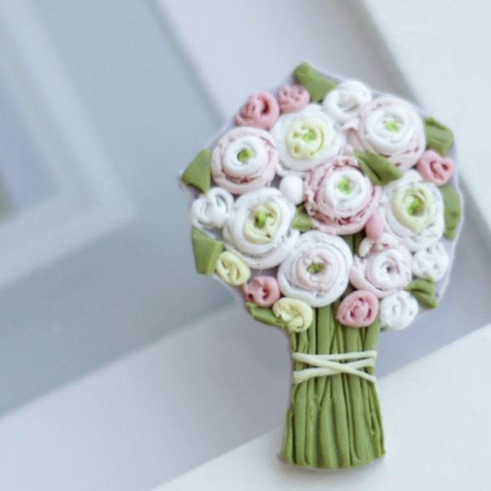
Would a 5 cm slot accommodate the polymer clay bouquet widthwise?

Yep.

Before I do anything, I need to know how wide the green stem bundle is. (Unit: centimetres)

1.1 cm or so.

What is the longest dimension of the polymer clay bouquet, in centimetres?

4.9 cm or so.

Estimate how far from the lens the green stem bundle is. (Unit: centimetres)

25.4 cm, roughly.

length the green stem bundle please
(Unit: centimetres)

I'd say 2.0 cm.

